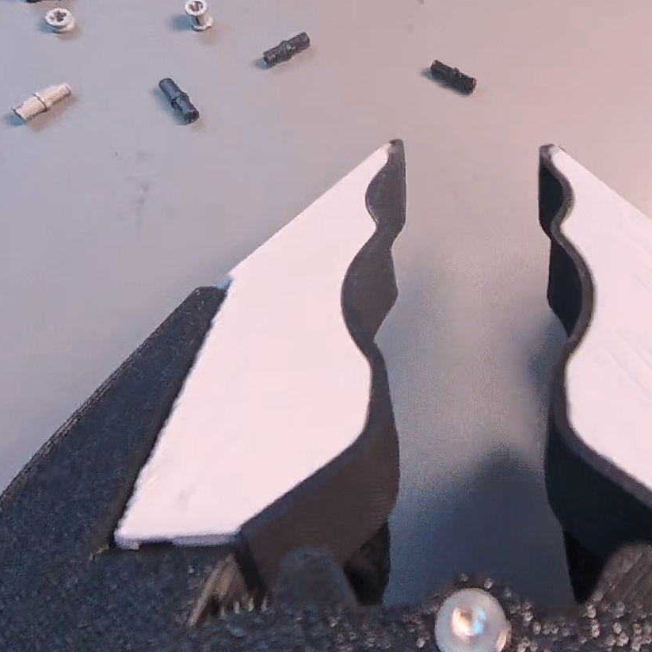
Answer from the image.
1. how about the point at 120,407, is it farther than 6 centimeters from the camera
Yes.
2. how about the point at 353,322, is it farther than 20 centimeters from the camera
No.
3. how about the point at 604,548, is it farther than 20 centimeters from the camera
No.
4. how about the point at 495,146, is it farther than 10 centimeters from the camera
Yes.
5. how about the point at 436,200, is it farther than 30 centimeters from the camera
No.
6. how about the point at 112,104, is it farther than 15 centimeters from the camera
Yes.
